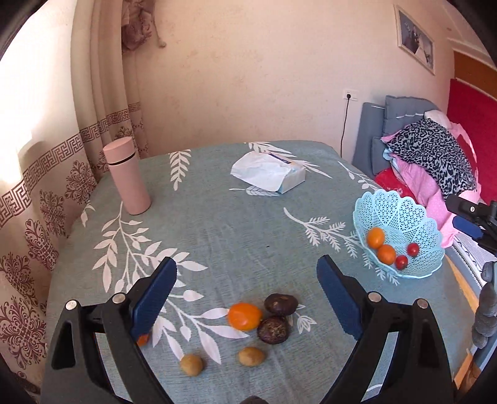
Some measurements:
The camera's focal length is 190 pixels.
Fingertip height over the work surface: 142 mm
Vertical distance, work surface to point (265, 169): 49 mm
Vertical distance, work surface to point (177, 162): 17 mm
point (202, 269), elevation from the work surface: 0 mm
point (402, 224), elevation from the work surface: 21 mm
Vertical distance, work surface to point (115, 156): 136 mm
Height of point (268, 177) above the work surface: 39 mm
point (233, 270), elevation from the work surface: 0 mm
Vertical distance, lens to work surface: 253 mm
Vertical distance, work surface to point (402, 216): 31 mm
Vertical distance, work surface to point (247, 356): 22 mm
